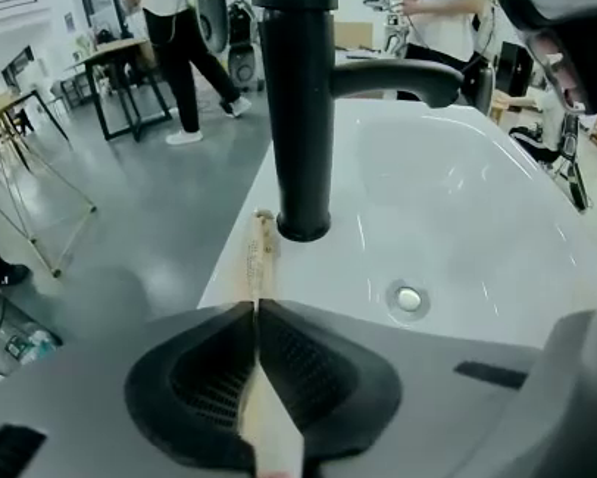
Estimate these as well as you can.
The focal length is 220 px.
<question>Tell me the distance between the camera and the black faucet at (302, 91).</question>
<answer>roughly 0.101 m</answer>
<question>Tell me the distance between the camera and the spot at (243, 33).</question>
<answer>roughly 1.652 m</answer>
<question>Tell me the distance between the camera and the spot at (255, 62).</question>
<answer>roughly 2.005 m</answer>
<question>Tell me the distance between the camera and the spot at (69, 159).</question>
<answer>roughly 1.266 m</answer>
